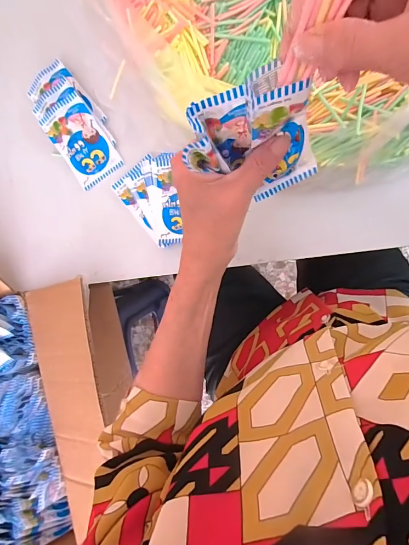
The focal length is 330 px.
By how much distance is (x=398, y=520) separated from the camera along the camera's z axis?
0.517 feet

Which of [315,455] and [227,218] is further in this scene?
[227,218]

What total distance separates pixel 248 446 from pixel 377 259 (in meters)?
0.43

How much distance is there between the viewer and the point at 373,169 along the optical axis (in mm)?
362

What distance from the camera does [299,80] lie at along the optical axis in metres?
0.20

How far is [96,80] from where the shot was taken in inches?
16.73

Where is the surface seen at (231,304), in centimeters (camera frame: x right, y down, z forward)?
(4.5, 5.3, 55.8)

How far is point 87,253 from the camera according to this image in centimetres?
44.9

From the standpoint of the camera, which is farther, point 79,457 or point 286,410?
point 79,457

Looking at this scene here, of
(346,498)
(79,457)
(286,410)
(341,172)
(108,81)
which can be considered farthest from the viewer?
(79,457)

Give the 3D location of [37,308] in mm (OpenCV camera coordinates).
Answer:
(-237, 52, 468)

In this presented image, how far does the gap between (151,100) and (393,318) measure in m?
0.40

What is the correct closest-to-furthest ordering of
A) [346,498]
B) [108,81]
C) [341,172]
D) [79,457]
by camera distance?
[346,498] < [341,172] < [108,81] < [79,457]

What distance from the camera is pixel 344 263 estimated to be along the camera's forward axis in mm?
548

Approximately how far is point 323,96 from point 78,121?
29.6 cm

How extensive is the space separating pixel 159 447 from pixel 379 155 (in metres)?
0.37

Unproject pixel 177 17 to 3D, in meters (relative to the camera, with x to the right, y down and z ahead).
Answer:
(-0.029, -0.280, 0.363)

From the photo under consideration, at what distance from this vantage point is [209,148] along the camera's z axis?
0.22m

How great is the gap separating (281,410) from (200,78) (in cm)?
34.2

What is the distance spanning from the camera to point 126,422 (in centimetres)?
30.7

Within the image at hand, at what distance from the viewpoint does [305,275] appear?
0.58 meters

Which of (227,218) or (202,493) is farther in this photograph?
(227,218)

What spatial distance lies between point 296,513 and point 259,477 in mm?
30
